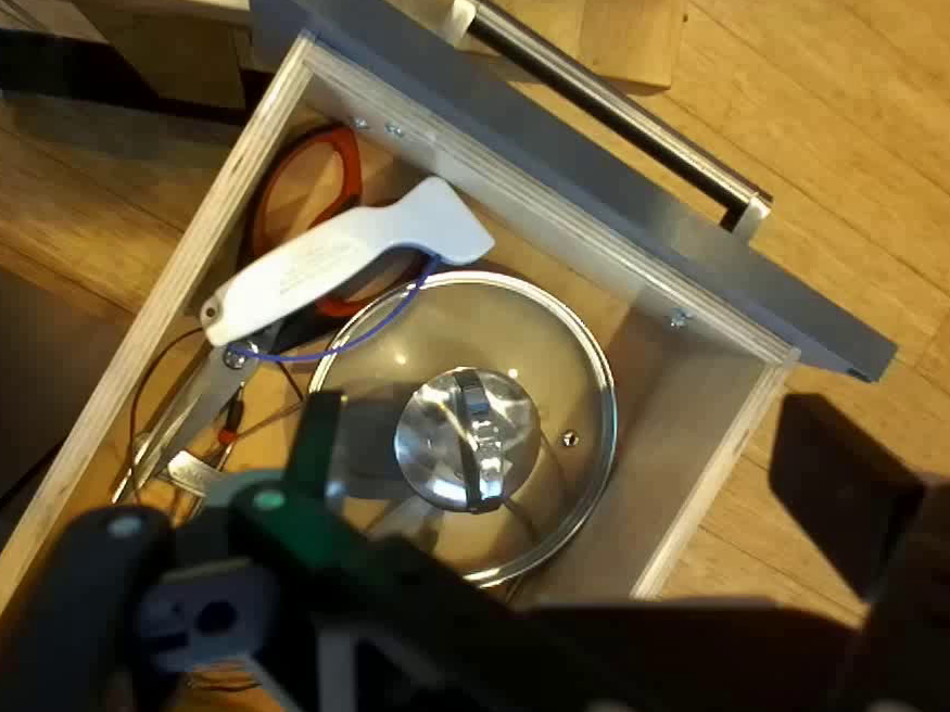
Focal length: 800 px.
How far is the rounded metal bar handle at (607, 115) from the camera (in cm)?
35.7
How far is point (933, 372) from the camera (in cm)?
129.9
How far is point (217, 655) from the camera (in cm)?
11.4
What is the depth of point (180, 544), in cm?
11.2
